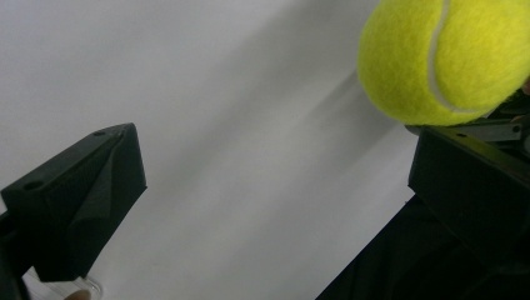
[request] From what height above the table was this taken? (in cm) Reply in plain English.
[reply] It's 18.3 centimeters up.
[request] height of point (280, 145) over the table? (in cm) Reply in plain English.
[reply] Its height is 0.0 centimeters.
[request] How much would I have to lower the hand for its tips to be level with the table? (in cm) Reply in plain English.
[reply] The tips are 7.9 centimeters up.
